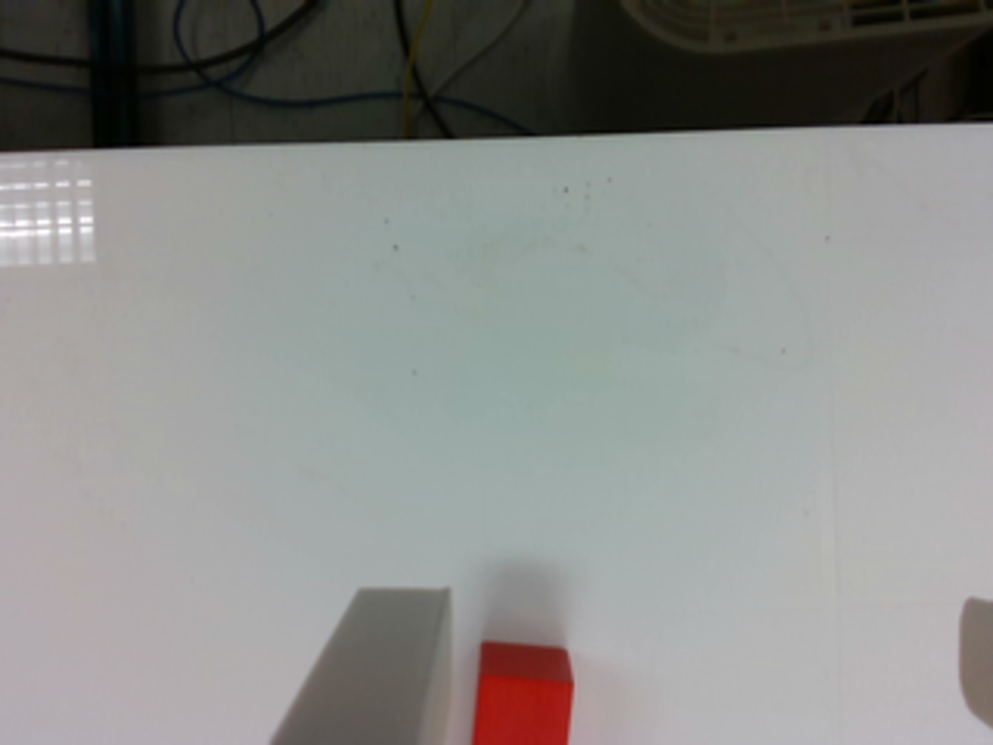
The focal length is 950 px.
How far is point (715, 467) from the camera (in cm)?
30.8
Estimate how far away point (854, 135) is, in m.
0.30
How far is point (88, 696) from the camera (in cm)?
31.3
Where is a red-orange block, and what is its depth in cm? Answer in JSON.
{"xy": [525, 681], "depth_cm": 28.3}
